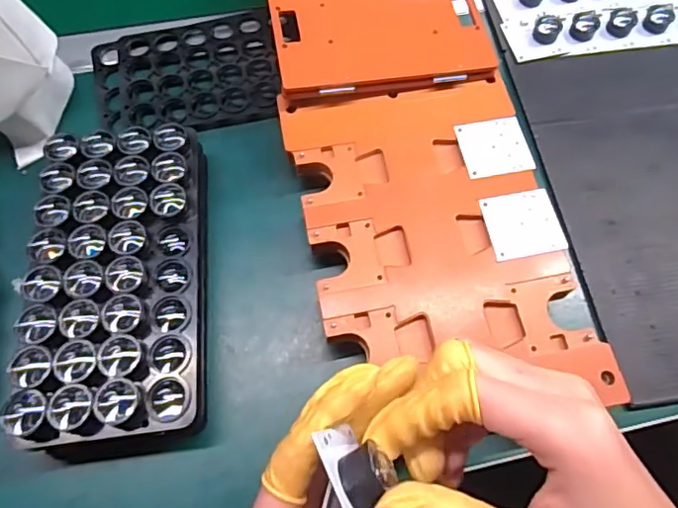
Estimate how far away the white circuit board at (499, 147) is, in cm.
39.2
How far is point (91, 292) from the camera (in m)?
0.323
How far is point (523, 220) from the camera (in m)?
0.360
